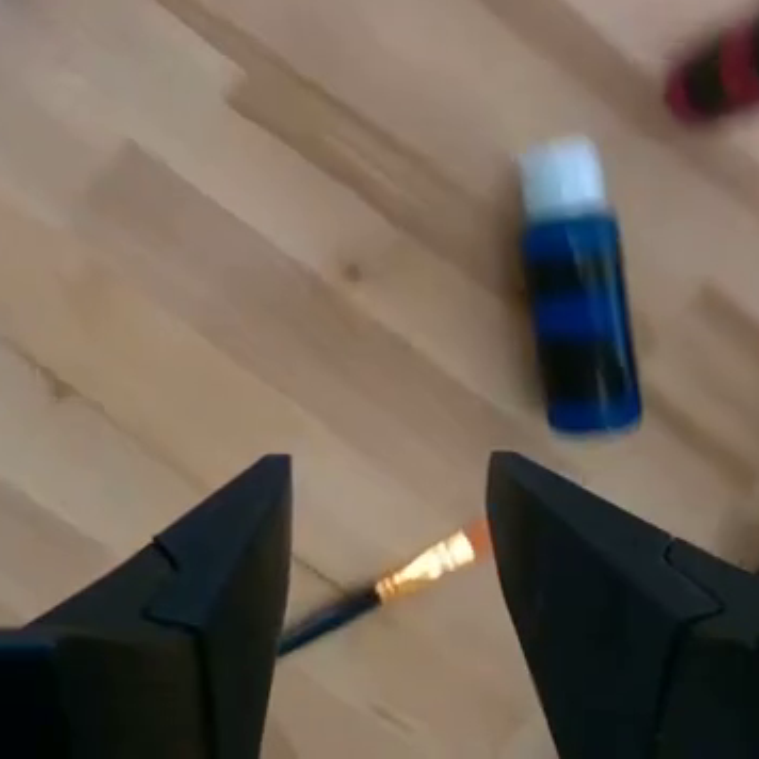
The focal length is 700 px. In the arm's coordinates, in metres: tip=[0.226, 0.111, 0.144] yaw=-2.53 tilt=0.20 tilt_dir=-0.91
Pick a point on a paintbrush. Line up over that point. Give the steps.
Paintbrush: pixel (463, 546)
Spot straight below the gripper: (371, 351)
Error right in the image ≈ 0.038 m
Error up in the image ≈ -0.079 m
Image right, in the arm's axes = (cos(yaw), sin(yaw)) = (cos(-2.53), sin(-2.53)) = (-0.819, -0.574)
Image up, in the arm's axes = (-sin(yaw), cos(yaw)) = (0.574, -0.819)
Move = error right × image right + error up × image up = 0.038 × (-0.819, -0.574) + (-0.079) × (0.574, -0.819) = (-0.076, 0.043) m
Goal = tip + move = (0.226, 0.111) + (-0.076, 0.043) = (0.150, 0.154) m
Distance to move = √((-0.076)² + 0.043²) = 0.087 m
Lined up before moving (within 0.02 m)? 0.087 ≥ 0.02, so no
